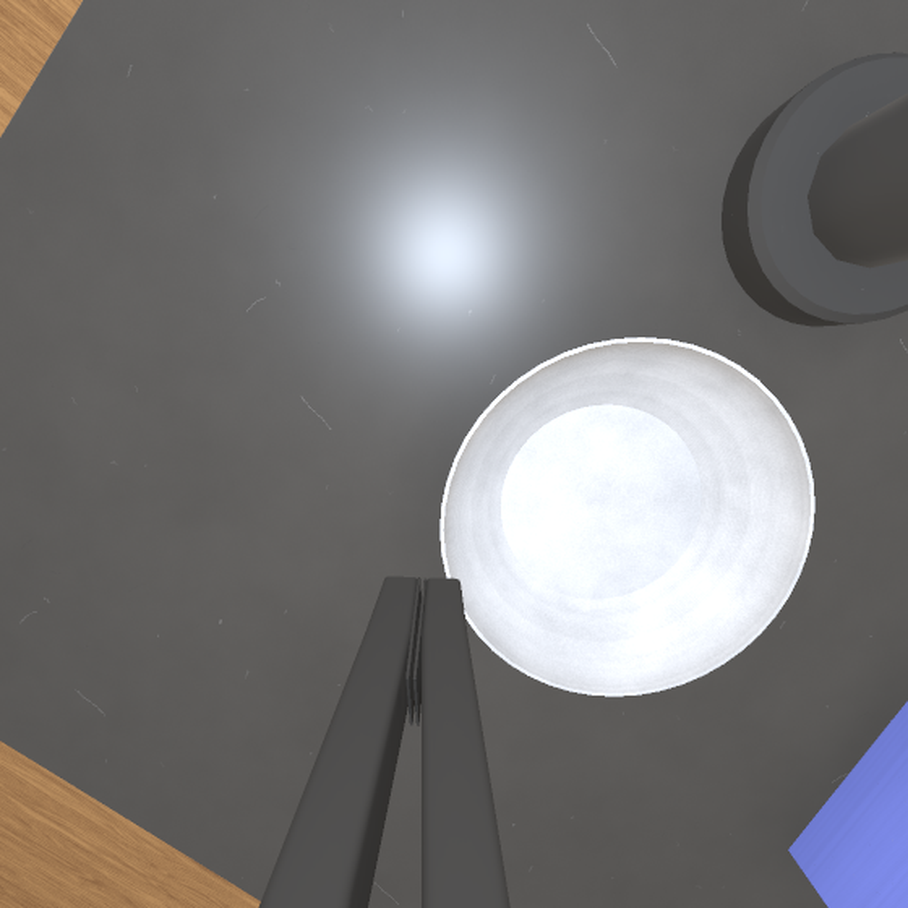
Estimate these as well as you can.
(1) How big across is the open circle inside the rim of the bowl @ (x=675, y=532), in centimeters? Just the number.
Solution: 13
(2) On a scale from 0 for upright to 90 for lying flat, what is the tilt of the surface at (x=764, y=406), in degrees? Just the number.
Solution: 22
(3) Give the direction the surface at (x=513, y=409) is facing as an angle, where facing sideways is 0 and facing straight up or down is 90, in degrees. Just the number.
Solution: 38
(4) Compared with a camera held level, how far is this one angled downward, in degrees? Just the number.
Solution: 79
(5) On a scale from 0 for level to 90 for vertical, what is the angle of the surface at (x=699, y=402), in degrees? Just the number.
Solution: 47
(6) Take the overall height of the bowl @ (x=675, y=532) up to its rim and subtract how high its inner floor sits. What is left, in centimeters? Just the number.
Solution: 3
